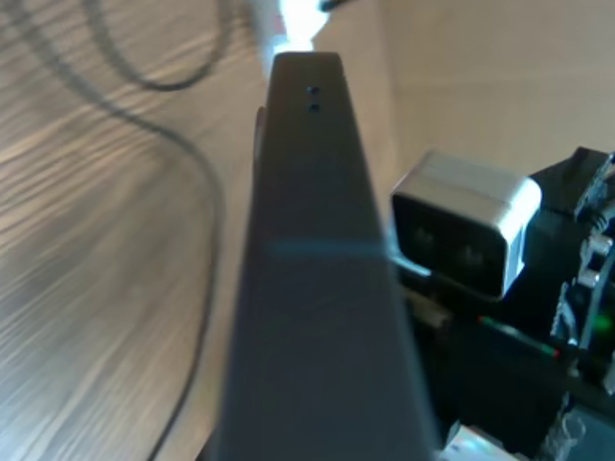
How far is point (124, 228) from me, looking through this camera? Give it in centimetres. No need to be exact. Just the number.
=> 38
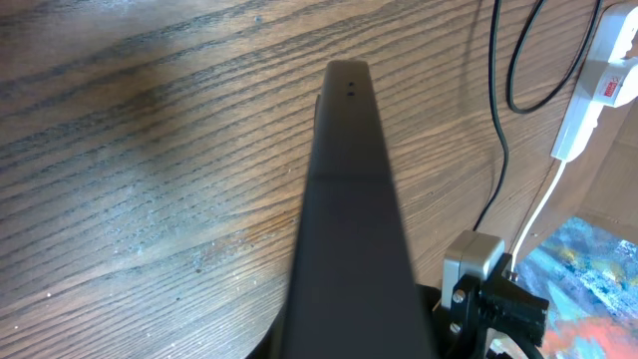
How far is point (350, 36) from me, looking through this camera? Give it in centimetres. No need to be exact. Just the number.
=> 19
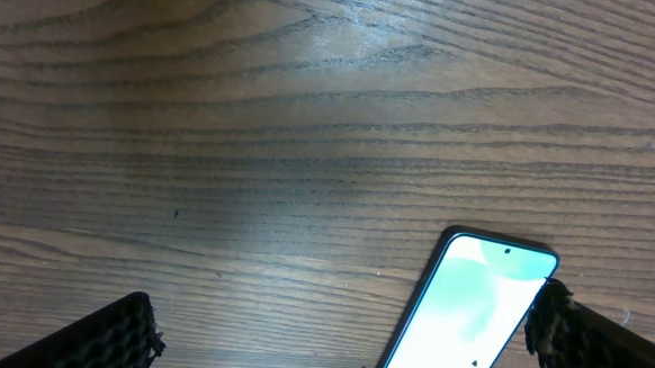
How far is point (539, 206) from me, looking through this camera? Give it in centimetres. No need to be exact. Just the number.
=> 21
